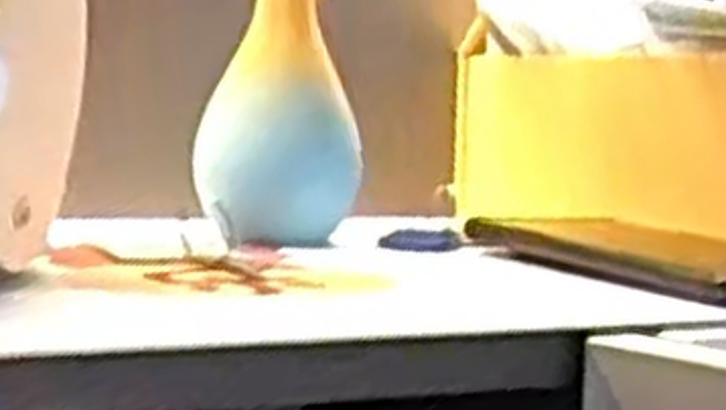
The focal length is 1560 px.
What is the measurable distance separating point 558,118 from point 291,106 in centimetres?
18.2

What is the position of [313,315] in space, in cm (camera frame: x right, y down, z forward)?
(-1.5, 3.4, 48.0)

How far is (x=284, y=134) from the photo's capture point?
61.5 centimetres

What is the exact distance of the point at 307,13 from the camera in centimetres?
63.5

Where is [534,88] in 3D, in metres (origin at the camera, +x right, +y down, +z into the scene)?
(0.082, -0.056, 0.761)

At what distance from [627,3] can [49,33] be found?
344 mm

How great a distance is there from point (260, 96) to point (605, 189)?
18.7 centimetres

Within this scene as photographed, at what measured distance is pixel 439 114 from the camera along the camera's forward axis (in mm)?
807

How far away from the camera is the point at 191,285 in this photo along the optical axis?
490mm

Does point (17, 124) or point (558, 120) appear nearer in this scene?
point (17, 124)

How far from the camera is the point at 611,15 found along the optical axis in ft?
2.426

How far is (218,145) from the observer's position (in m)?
0.634

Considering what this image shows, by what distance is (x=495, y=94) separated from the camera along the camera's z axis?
0.782 m

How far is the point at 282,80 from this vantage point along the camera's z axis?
2.041 ft

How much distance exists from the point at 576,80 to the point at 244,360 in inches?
12.68

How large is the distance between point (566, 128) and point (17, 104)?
1.184 feet

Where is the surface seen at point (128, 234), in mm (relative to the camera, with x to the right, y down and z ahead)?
(-86, 11, 567)

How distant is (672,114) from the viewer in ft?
2.256

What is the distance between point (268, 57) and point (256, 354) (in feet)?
0.641
